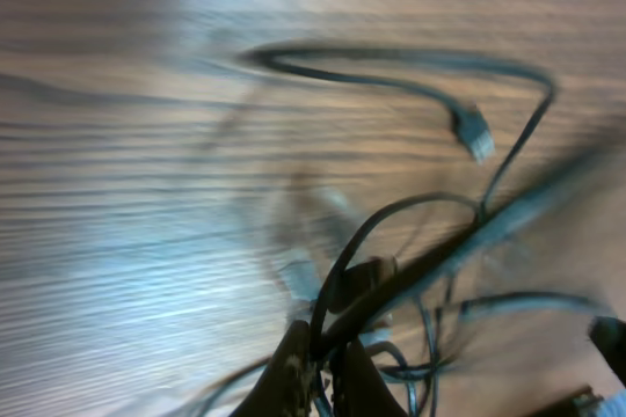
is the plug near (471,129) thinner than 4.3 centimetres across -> yes
